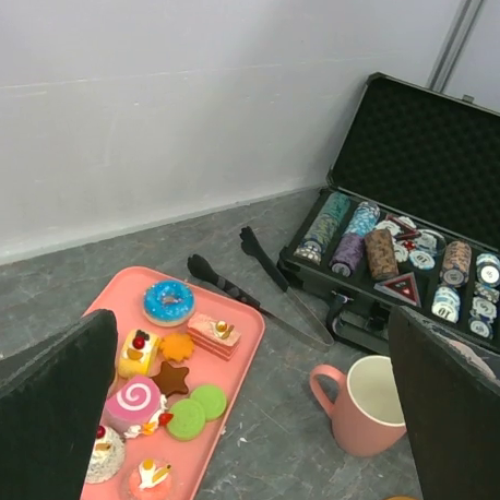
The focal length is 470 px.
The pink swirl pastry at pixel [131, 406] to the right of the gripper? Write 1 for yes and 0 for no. 0
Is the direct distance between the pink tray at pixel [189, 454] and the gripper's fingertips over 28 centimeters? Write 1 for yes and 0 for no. 1
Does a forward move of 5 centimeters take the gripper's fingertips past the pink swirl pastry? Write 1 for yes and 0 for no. 0
